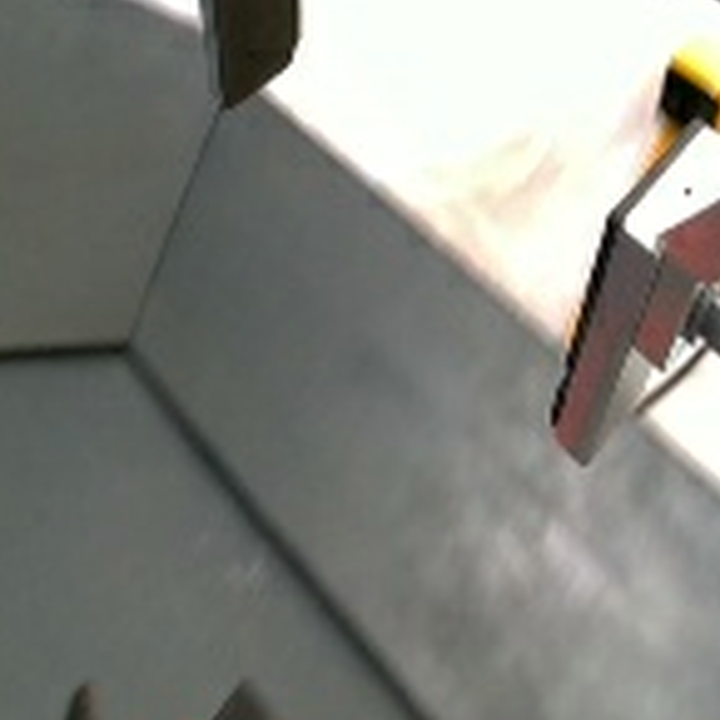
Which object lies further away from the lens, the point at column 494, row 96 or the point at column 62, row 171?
The point at column 494, row 96
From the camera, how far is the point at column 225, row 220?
604 millimetres
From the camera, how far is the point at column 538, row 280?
625 millimetres
